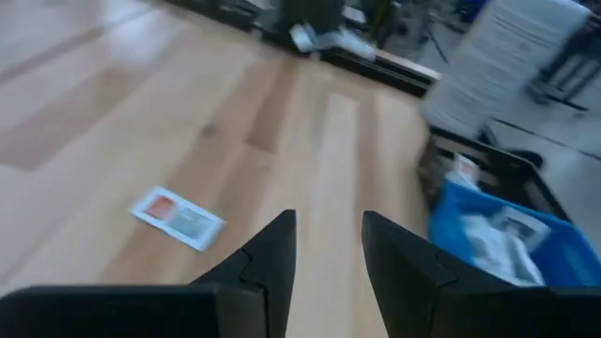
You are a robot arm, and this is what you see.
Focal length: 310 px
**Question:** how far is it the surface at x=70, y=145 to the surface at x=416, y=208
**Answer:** approximately 344 mm

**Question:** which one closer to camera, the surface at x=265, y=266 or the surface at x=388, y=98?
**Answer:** the surface at x=265, y=266

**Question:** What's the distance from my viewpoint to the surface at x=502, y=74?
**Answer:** approximately 415 mm

